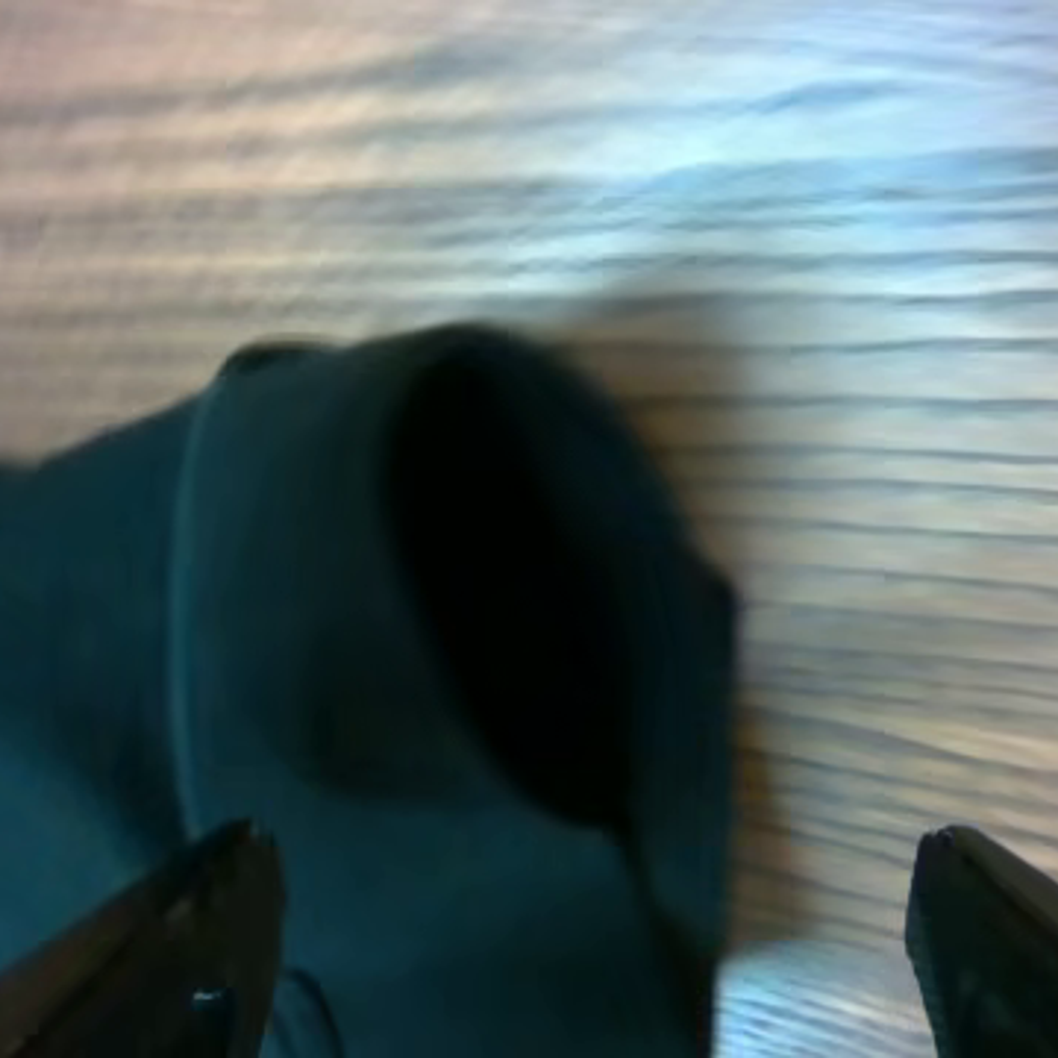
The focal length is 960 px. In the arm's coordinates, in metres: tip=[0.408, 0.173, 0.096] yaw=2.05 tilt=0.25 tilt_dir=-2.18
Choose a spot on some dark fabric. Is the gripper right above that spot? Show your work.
Dark fabric: at (330, 615)
Where the gripper would land: (649, 624)
Gap right in the picture ≈ -0.044 m
Gap up in the picture ≈ 0.011 m
Picture right, in the arm's axes = (cos(yaw), sin(yaw)) = (cos(2.05), sin(2.05)) = (-0.461, 0.887)
Picture up, in the arm's axes = (-sin(yaw), cos(yaw)) = (-0.887, -0.461)
Move = gap right × picture right + gap up × picture up = -0.044 × (-0.461, 0.887) + 0.011 × (-0.887, -0.461) = (0.011, -0.044) m
Goal = tip + move = (0.408, 0.173) + (0.011, -0.044) = (0.419, 0.129) m
Distance to move = √(0.011² + (-0.044)²) = 0.045 m
Lined up (within 0.02 m)? 0.045 ≥ 0.02, so no
